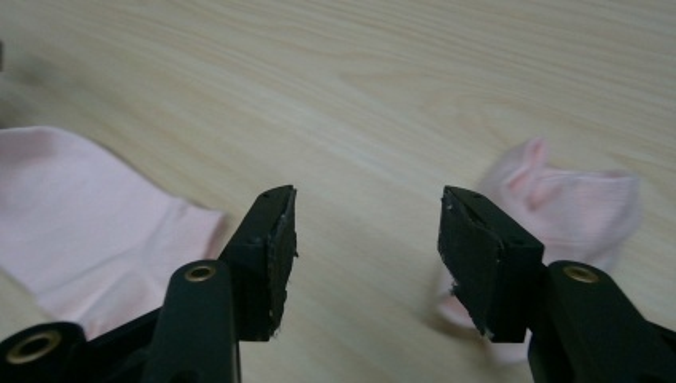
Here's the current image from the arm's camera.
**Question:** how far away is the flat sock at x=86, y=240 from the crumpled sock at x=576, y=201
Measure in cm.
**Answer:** 25.9 cm

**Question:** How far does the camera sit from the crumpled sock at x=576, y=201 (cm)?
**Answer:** 16.9 cm

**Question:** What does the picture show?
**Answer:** A black two-fingered gripper is held open above a light wood-grain surface, with a pale pink cloth item, possibly a sock, on each side.

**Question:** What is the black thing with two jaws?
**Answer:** A gripper

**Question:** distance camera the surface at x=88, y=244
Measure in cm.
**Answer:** 19.1 cm

